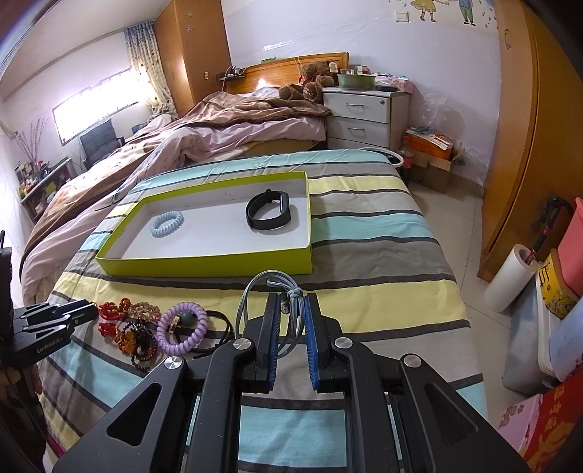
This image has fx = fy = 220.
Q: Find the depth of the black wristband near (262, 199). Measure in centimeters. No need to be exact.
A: Roughly 29 cm.
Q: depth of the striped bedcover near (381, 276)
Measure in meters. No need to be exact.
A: Roughly 0.19 m.
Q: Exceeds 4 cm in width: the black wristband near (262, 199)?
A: Yes.
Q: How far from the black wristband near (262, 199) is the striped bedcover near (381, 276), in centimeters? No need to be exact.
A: Roughly 18 cm.
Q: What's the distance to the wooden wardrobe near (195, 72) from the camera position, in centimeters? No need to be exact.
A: Roughly 167 cm.
